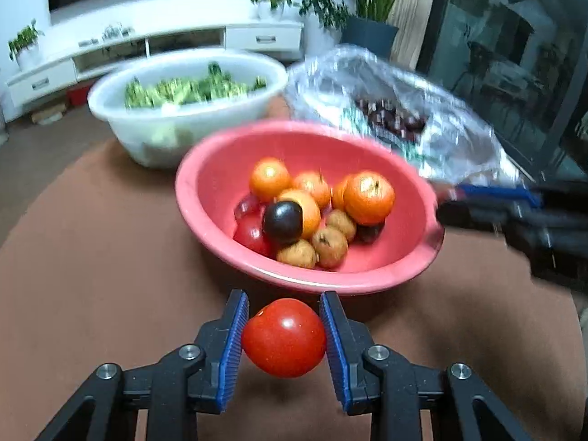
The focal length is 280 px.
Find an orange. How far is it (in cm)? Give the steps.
Position in the image: (368, 194)
Opposite edges: (348, 181), (388, 215)
Size in the image = √((388 − 348)² + (215 − 181)²) = 52 px
Real size ≈ 4.0 cm
Distance from the camera = focal length × real size ÷ size in the image = 280 × 4.0 ÷ 52 = 21.5 cm
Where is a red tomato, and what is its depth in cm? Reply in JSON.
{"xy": [285, 339], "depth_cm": 10.0}
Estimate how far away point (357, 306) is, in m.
0.210
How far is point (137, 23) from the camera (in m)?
1.491
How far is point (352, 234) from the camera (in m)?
0.216
